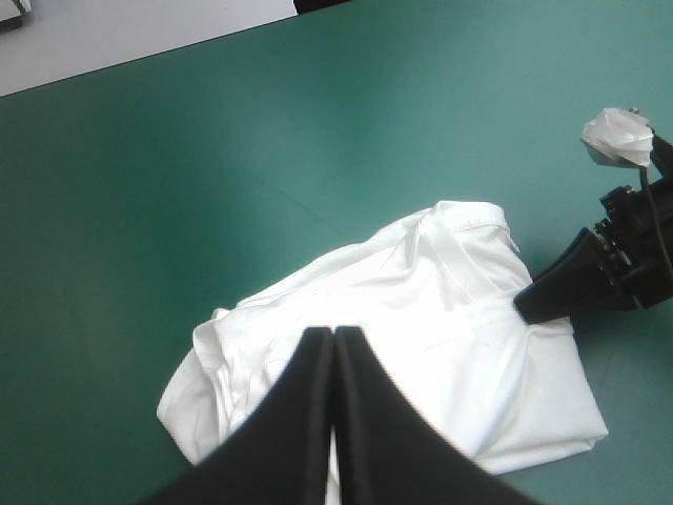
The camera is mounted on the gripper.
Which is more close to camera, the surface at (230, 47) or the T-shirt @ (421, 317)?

T-shirt @ (421, 317)

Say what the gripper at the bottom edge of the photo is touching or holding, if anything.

It seems to be at the white cloth, but it's unclear whether it's gripping it.

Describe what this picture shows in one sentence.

A crumpled white cloth, possibly a garment, lies on a dark green surface, with a black pointed gripper at the bottom and another black gripper reaching in from the right.

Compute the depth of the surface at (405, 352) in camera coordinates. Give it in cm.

38.8

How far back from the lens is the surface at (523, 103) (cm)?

50.3

